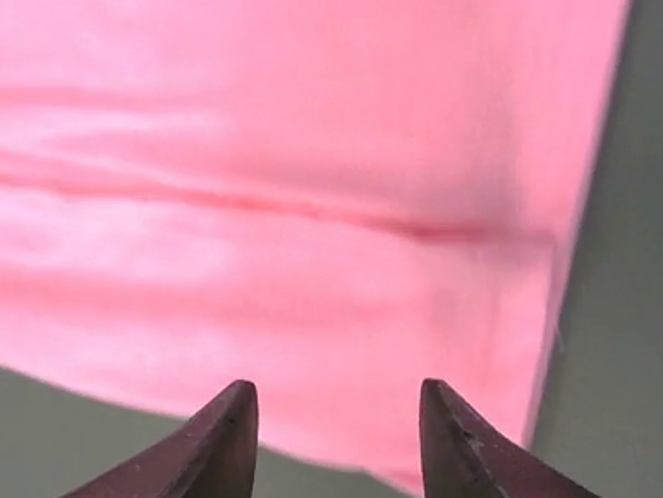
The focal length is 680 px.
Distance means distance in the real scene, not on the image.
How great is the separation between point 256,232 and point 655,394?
0.15 m

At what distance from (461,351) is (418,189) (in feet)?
0.19

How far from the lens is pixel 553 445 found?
0.23 m

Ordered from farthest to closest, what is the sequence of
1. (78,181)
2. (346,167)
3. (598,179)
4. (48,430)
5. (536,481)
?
(48,430) > (78,181) > (346,167) > (598,179) > (536,481)

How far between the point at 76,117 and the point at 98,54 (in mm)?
26

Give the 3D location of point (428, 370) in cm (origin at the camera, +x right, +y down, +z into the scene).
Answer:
(3.5, 4.4, 24.2)

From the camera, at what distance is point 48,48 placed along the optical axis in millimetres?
270

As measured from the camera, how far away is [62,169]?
0.28 meters

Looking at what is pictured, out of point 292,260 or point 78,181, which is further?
point 78,181

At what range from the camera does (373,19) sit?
231mm

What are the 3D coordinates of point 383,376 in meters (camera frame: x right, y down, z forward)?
(0.020, 0.048, 0.248)

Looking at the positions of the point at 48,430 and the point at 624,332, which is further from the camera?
the point at 48,430

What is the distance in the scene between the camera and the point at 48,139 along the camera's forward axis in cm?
27.7

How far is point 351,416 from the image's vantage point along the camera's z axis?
255 mm

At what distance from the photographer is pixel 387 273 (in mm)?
242

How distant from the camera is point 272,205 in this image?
25.1 centimetres

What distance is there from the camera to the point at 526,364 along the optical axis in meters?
0.23

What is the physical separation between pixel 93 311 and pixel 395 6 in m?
0.17

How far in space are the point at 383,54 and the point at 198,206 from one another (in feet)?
0.29

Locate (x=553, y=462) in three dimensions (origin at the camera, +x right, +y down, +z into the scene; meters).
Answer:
(0.080, 0.077, 0.234)

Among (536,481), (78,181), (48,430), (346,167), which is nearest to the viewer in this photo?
(536,481)

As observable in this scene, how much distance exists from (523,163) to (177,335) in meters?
0.15

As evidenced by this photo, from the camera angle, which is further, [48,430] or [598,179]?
[48,430]
